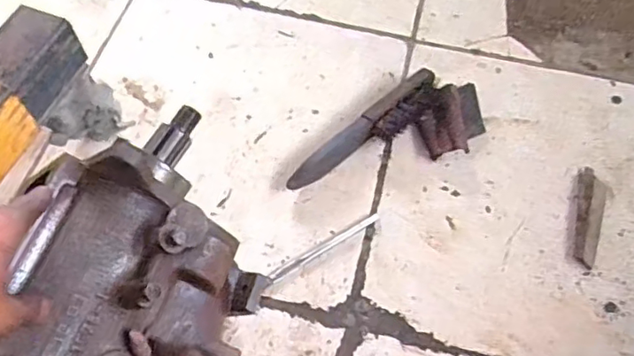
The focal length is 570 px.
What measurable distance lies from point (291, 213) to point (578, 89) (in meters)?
0.410

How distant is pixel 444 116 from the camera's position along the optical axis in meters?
0.695

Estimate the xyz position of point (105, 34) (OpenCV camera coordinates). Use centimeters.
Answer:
(-28.6, -19.5, 77.9)

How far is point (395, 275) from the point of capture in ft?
2.046

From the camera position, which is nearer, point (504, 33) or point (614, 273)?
point (614, 273)

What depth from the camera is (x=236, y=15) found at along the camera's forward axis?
2.646ft

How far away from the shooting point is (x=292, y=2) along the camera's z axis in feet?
2.674

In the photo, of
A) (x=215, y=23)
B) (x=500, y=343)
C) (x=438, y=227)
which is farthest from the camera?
(x=215, y=23)

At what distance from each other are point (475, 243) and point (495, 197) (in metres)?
0.063

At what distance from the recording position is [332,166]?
2.217 ft

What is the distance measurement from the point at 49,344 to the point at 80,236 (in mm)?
76

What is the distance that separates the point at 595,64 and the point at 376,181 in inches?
13.95

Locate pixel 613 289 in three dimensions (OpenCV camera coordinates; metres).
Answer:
(0.317, 0.119, 0.614)

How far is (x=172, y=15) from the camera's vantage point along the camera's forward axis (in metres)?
0.804

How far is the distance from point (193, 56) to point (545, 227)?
1.600 feet

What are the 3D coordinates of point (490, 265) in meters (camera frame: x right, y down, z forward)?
(0.189, 0.095, 0.625)

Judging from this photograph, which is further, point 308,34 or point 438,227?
point 308,34

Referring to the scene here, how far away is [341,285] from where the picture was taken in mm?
614

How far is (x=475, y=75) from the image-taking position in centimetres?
74.9

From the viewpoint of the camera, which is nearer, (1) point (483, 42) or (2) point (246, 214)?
(2) point (246, 214)

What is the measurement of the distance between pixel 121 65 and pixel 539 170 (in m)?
0.542

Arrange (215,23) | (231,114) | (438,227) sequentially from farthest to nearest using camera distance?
(215,23) → (231,114) → (438,227)

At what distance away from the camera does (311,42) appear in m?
0.779
